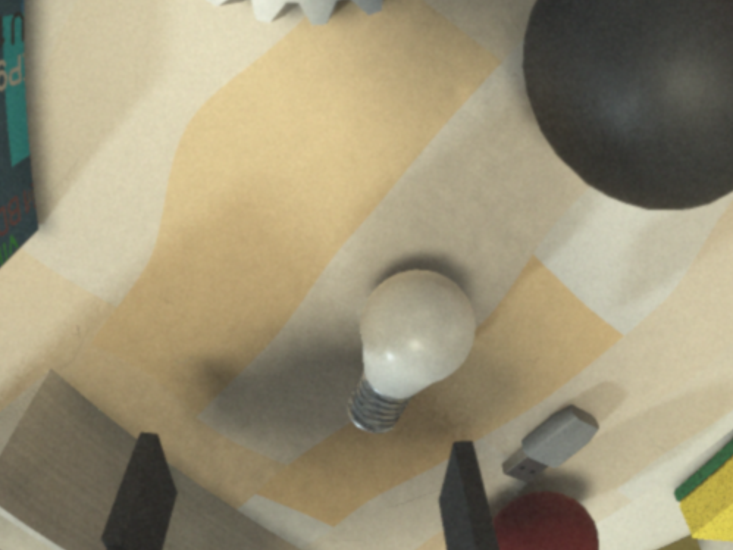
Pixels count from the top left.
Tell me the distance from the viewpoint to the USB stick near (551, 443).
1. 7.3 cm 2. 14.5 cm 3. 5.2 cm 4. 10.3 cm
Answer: 2. 14.5 cm
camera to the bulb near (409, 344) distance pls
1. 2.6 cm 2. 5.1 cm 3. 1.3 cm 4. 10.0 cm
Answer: 4. 10.0 cm
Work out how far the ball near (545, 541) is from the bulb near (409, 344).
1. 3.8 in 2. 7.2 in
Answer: 1. 3.8 in
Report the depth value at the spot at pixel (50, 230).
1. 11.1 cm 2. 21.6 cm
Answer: 1. 11.1 cm
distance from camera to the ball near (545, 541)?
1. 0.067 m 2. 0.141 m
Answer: 2. 0.141 m
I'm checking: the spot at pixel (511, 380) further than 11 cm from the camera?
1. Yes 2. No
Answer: 1. Yes
